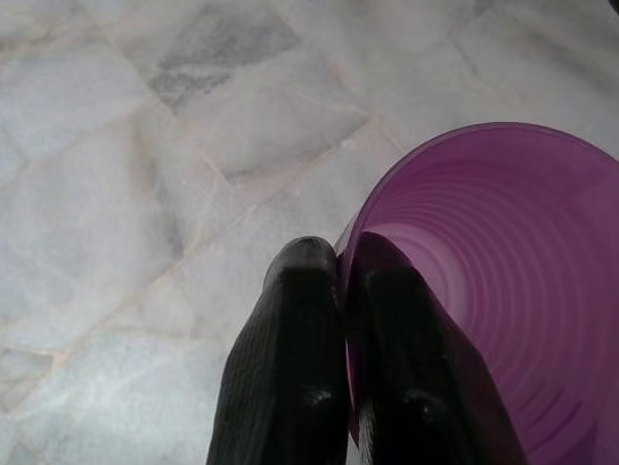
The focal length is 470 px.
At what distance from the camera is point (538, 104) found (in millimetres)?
801

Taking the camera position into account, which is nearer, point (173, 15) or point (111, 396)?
point (111, 396)

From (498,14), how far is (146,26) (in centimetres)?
63.8

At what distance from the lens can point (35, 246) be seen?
73.3cm

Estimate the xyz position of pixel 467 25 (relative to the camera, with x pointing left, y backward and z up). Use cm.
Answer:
(-28.6, -82.4, 37.3)

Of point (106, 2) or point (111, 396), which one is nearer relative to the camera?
point (111, 396)

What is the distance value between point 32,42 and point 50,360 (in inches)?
22.29

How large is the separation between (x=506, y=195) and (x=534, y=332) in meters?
0.039

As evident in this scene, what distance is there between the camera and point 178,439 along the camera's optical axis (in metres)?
0.666

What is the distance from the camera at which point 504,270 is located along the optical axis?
137 millimetres

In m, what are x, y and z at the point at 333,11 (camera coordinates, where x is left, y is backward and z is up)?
(-0.043, -0.826, 0.400)

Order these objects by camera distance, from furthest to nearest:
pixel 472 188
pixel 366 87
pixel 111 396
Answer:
pixel 366 87
pixel 111 396
pixel 472 188

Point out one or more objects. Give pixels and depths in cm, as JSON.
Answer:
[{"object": "purple plastic cup", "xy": [504, 301], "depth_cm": 13.8}]

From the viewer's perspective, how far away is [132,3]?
2.723 ft

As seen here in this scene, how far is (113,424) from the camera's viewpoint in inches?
26.46

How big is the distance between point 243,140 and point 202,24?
24.4cm

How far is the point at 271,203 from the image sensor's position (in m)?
0.734

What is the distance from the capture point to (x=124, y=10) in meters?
0.828
